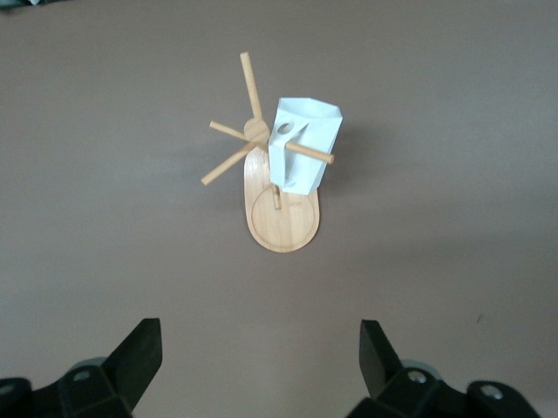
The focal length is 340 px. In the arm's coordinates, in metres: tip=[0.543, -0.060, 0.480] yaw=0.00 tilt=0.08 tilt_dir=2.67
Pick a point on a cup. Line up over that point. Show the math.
Cup: at (316, 132)
Going straight down, the gripper lands at: (293, 232)
Offset right in the picture ≈ 0.035 m
Offset up in the picture ≈ 0.142 m
Picture right, in the arm's axes = (cos(yaw), sin(yaw)) = (cos(0.00), sin(0.00)) = (1.000, 0.000)
Picture up, in the arm's axes = (-sin(yaw), cos(yaw)) = (0.000, 1.000)
Move = offset right × picture right + offset up × picture up = 0.035 × (1.000, 0.000) + 0.142 × (0.000, 1.000) = (0.035, 0.142) m
New position = tip + move = (0.543, -0.060) + (0.035, 0.142) = (0.578, 0.082) m
Distance to move = √(0.035² + 0.142²) = 0.146 m
Lined up before moving (within 0.02 m)? 0.146 ≥ 0.02, so no
